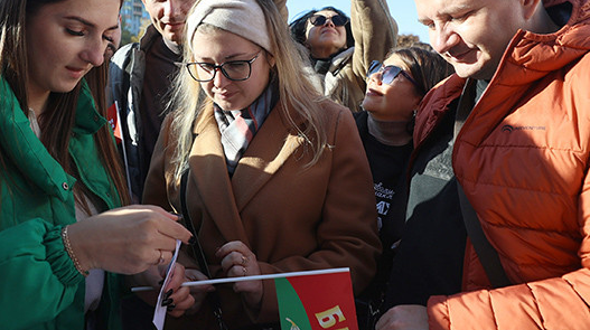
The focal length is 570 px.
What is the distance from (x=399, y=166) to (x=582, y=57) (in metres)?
1.14

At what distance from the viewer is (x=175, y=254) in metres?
1.40

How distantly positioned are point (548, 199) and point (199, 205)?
124 centimetres

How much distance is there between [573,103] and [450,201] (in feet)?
1.51

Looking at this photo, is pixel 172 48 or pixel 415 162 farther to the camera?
pixel 172 48

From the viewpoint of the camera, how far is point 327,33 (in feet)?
14.4

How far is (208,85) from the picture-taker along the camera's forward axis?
2.23m

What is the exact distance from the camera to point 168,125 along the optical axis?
8.22ft

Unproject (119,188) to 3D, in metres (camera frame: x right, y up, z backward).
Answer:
(-0.64, -0.08, -2.06)

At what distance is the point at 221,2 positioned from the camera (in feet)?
7.29

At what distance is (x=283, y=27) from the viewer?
236 centimetres

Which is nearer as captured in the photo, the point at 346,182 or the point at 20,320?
the point at 20,320

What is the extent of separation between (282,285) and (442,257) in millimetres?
561

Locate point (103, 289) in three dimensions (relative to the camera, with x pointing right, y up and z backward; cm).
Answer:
(-61, -40, -183)

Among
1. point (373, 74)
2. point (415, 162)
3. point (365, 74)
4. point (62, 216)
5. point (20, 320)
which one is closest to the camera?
point (20, 320)

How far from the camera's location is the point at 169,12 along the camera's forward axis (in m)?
3.18

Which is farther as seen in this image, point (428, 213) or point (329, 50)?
point (329, 50)

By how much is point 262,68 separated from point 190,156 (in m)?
0.45

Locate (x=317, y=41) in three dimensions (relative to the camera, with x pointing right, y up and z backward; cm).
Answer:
(18, 97, -441)

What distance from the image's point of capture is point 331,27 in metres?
4.40

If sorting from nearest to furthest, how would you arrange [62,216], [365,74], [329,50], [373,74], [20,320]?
[20,320]
[62,216]
[373,74]
[365,74]
[329,50]

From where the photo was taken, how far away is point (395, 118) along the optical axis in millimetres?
2645

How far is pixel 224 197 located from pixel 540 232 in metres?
1.10
